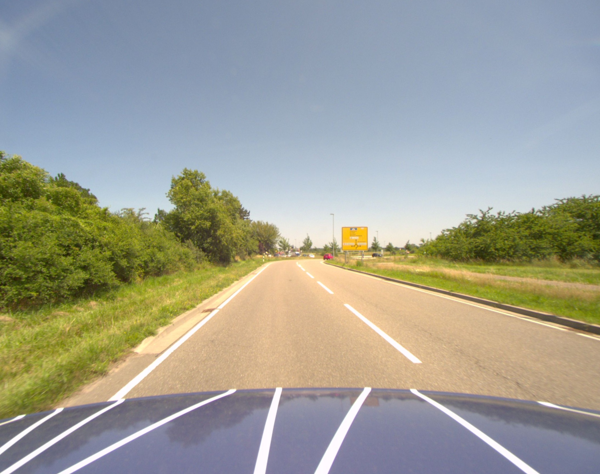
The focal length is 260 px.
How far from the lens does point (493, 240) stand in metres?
32.4

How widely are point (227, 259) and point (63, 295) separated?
79.6ft

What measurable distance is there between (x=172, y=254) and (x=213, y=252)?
34.1 ft

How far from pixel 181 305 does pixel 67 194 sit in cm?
574

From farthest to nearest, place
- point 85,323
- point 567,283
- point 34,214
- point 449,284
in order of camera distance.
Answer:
point 567,283
point 449,284
point 34,214
point 85,323

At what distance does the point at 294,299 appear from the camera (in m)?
9.28

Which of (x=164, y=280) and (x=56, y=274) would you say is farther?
(x=164, y=280)

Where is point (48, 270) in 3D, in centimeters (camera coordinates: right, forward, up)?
(-680, 647, -91)

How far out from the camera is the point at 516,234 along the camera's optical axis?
34477 millimetres

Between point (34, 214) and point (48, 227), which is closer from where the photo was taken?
point (48, 227)

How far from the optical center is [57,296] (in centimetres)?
645

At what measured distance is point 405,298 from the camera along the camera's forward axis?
9.89 m

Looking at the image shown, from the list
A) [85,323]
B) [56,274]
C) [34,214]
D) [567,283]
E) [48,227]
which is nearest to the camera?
[85,323]

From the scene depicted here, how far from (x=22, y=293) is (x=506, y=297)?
14.1 meters

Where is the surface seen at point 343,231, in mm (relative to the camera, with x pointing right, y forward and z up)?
(5222, 33813, 626)

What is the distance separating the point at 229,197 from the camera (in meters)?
31.5

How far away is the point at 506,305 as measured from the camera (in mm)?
8039

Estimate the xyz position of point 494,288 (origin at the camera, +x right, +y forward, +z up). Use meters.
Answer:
(7.41, 10.66, -2.04)

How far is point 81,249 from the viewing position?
7.58m

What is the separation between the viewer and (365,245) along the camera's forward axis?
33761 mm

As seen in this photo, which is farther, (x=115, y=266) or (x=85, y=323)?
(x=115, y=266)

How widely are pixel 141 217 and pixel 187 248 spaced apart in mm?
4510

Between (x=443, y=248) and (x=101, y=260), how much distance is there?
3864 cm
